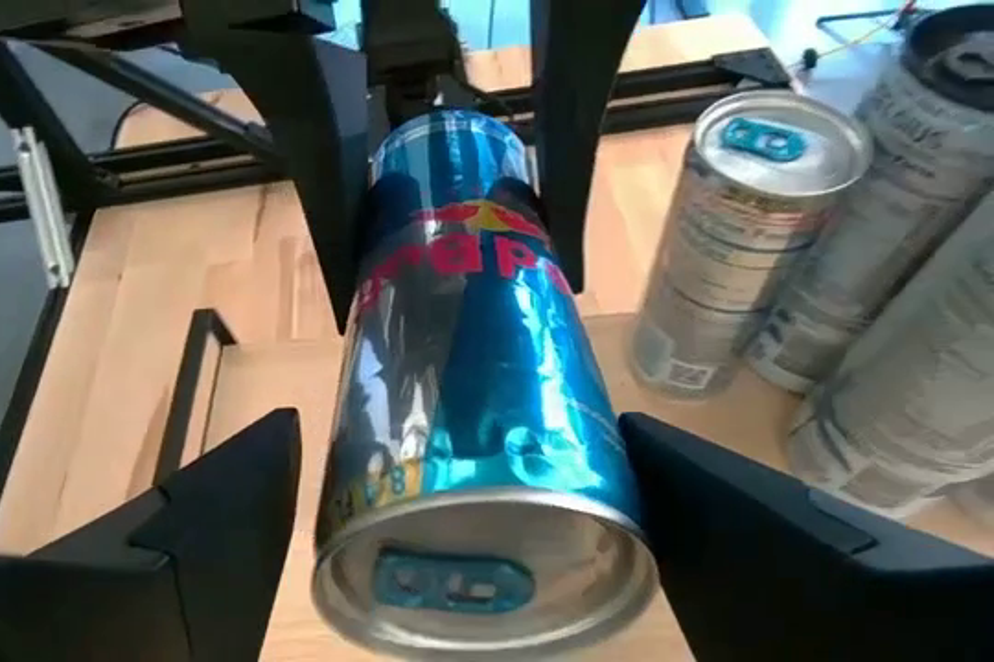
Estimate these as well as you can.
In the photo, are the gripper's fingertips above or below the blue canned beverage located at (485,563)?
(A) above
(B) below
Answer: A
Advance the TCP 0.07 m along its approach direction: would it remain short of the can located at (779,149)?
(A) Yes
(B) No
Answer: A
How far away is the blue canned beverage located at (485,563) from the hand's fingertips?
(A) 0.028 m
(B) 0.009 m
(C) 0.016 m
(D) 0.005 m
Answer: A
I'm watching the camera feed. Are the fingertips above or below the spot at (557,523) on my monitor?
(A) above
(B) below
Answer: A
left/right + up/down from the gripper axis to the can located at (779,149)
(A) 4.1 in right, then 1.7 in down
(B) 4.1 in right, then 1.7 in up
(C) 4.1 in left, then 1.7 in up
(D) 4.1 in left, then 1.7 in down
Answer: B
